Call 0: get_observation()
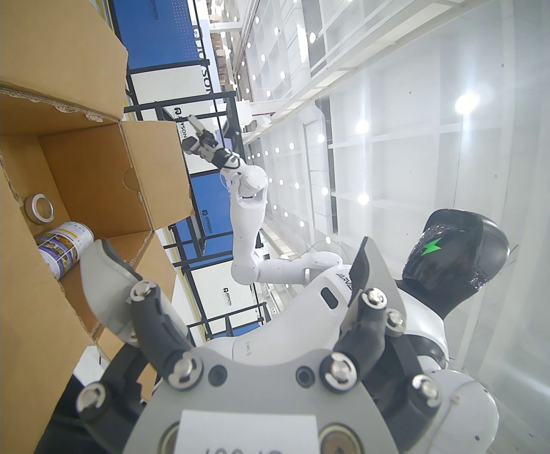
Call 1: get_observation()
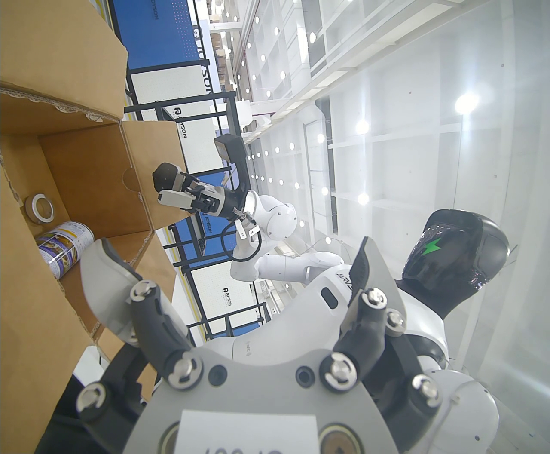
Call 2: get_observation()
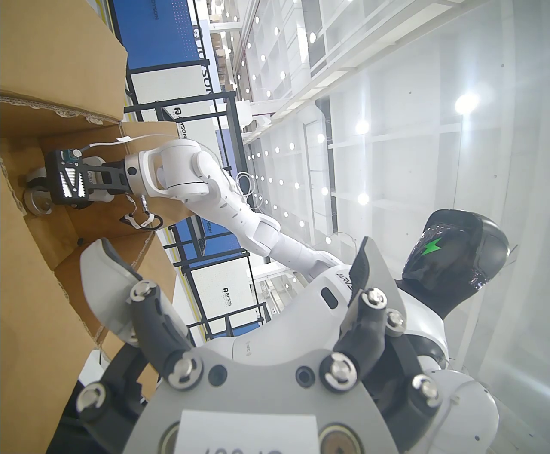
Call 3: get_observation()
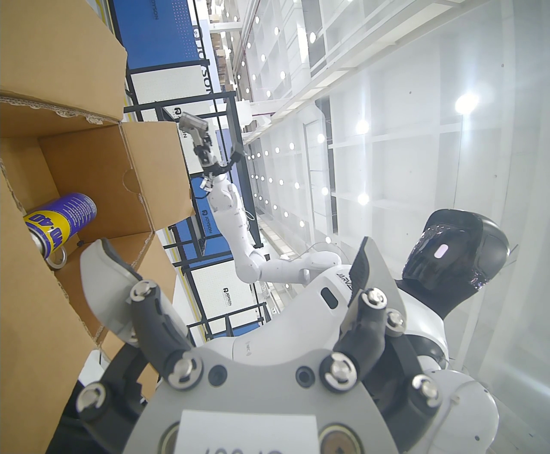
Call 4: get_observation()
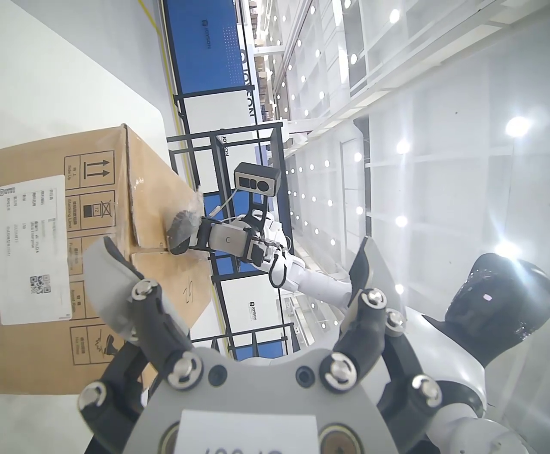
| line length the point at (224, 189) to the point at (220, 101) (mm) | 2362 |
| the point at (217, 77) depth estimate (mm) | 2755 |
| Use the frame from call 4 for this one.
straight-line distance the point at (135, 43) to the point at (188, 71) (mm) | 1028 |
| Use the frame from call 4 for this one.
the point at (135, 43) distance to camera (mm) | 1774 |
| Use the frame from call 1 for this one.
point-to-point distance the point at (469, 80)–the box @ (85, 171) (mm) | 3507 |
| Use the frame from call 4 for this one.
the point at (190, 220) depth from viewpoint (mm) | 274 |
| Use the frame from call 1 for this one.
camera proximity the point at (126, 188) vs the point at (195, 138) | point at (126, 188) |
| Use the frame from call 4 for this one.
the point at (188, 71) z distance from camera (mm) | 2695 |
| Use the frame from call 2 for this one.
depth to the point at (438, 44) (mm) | 2229 |
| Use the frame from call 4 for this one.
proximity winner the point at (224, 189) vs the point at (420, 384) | point at (420, 384) |
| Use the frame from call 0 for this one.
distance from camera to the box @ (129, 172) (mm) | 406 |
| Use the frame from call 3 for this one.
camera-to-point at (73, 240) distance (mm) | 399 |
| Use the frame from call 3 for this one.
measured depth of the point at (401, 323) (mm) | 79 |
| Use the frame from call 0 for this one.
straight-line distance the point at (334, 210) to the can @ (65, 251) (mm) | 5313 |
